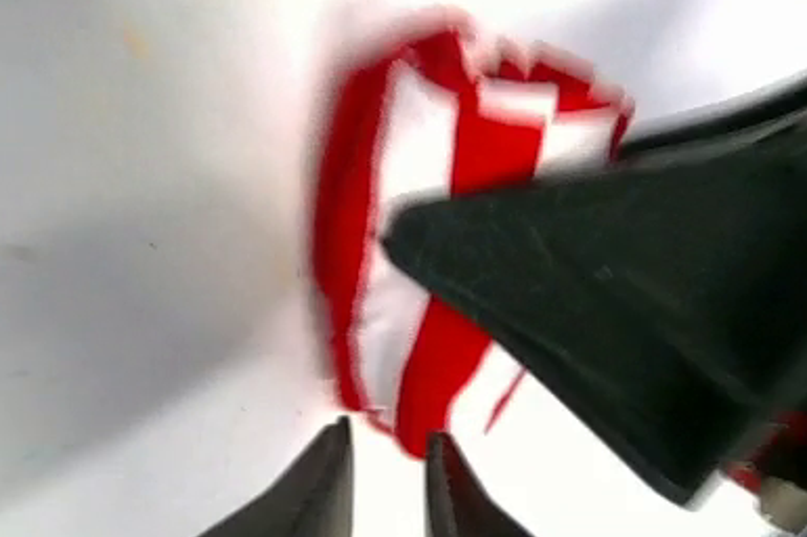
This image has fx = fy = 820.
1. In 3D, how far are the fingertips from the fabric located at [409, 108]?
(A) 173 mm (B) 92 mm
B
